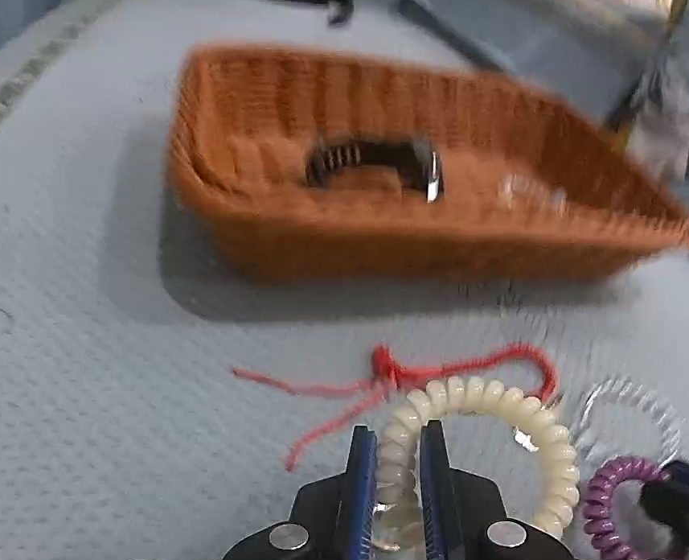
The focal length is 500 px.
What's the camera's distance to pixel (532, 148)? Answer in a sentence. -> Pixel (532, 148) lies at roughly 36.6 cm from the camera.
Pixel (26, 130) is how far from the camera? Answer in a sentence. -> Measured from the camera, pixel (26, 130) is 30.1 cm away.
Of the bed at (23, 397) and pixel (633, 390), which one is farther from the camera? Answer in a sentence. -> Comparing how far pixel (633, 390) and the bed at (23, 397) are from the camera, the farther is pixel (633, 390).
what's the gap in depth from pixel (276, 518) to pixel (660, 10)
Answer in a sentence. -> Relative to the camera, pixel (660, 10) is deeper than pixel (276, 518) by 35.1 cm.
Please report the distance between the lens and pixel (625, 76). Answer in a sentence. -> Measured from the camera, pixel (625, 76) is 48.2 cm away.
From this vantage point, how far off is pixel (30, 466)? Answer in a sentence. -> Pixel (30, 466) has a depth from the camera of 13.7 cm.
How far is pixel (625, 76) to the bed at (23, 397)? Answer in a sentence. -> As the crow flies, pixel (625, 76) to the bed at (23, 397) is 62.5 cm.
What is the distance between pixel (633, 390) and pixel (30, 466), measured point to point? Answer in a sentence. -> Pixel (633, 390) and pixel (30, 466) are 26.9 cm apart.
